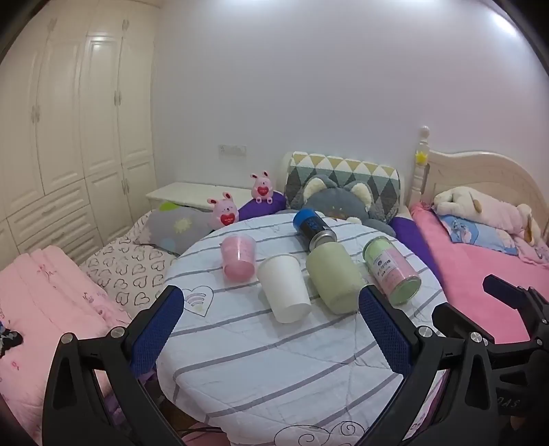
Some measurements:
Query: Give your best guess for how wide the pink cup at pixel 237,248 is. A rough figure will do. Use a full sentence.
Result: The true width of the pink cup at pixel 237,248 is 57mm.
Query: Planning a pinch grasp on the white paper cup at pixel 279,273: how wide is it? A rough figure will do. Use a full sentence.
Result: The white paper cup at pixel 279,273 is approximately 58mm in width.
Query: length the pink cup at pixel 237,248 please
A rough figure will do. Use a full sentence.
Result: Tip to tip, the pink cup at pixel 237,248 measures about 84mm.
Query: Find the depth of the blue-capped dark can. A rough figure will do. Use a full sentence.
Result: From where the picture was taken, the blue-capped dark can is about 445mm away.
Query: How far does the camera sit from the white paper cup at pixel 279,273? A rough figure will do. Use a full sentence.
Result: The range from the camera to the white paper cup at pixel 279,273 is 298mm.
Query: Compare the pink cup at pixel 237,248 with the striped cloth: which one is closer to the camera? Use a full sentence.
Result: Of the pink cup at pixel 237,248 and the striped cloth, the one in front from the camera's view is the striped cloth.
